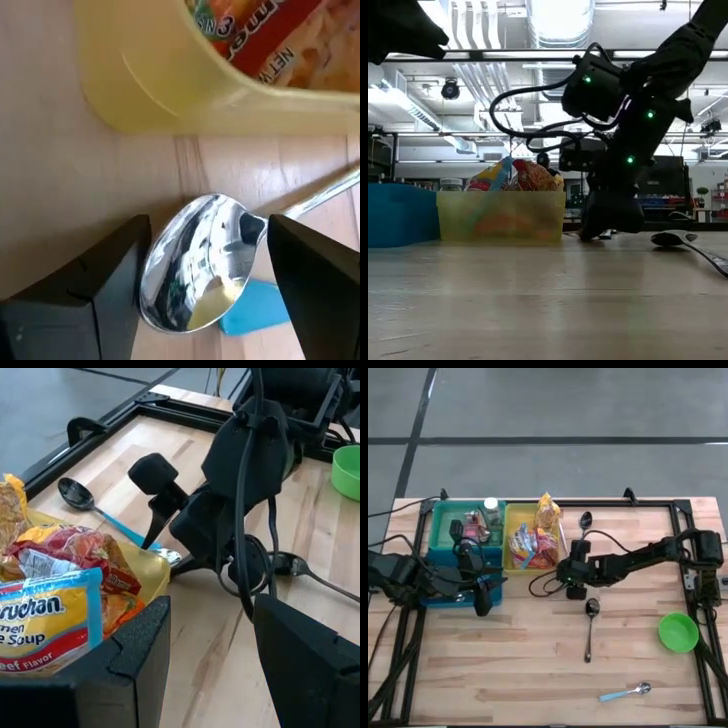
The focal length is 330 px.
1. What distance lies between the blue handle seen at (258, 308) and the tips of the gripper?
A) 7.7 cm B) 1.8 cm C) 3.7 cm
C) 3.7 cm
